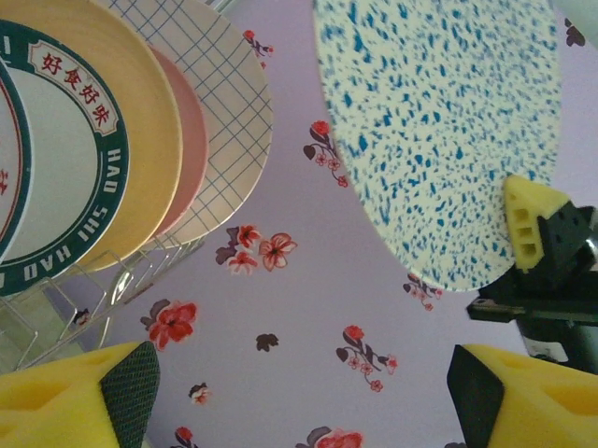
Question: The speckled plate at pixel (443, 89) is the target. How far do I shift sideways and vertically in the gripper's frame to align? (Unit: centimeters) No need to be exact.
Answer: 7 cm right / 4 cm up.

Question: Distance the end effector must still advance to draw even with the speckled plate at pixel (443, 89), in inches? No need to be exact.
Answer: ~6 in.

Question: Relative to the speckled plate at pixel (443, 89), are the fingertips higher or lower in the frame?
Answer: Lower.

